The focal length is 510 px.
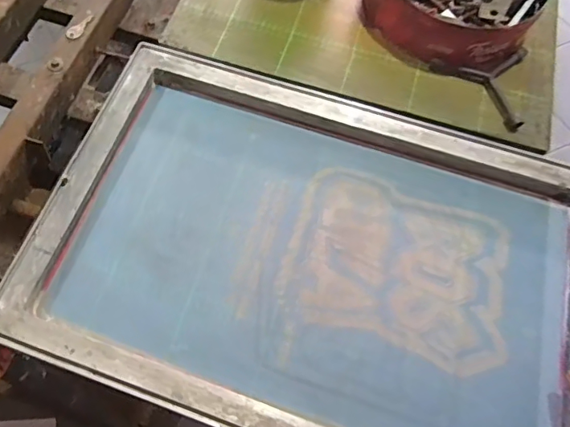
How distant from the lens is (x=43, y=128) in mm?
645

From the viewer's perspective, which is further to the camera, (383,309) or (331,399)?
(383,309)

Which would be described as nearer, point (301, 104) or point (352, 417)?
point (352, 417)

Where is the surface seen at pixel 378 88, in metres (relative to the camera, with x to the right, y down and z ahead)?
(0.132, -0.185, 0.818)

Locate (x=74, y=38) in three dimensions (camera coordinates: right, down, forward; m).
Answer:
(-0.310, -0.258, 0.715)

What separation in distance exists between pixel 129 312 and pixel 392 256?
0.333m

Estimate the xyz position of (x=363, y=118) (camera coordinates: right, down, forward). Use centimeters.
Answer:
(10.1, -12.8, 73.6)

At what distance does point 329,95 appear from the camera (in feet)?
2.490

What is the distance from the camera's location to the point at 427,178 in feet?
2.407

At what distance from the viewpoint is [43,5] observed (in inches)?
31.58

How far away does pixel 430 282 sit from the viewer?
657mm

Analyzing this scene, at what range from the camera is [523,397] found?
61.4 centimetres

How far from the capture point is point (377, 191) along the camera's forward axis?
70.9 cm

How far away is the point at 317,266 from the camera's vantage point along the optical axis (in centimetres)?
64.0

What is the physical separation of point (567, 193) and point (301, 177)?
0.340 meters

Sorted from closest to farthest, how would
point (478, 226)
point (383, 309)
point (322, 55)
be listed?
1. point (383, 309)
2. point (478, 226)
3. point (322, 55)

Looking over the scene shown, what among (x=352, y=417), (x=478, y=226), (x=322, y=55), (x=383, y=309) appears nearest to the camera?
(x=352, y=417)

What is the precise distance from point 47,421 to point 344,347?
998 mm

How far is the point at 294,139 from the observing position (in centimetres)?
71.9

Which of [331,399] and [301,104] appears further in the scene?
[301,104]

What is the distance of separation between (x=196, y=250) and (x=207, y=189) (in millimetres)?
90

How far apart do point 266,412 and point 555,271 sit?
409 millimetres

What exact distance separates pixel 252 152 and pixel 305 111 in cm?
9.5
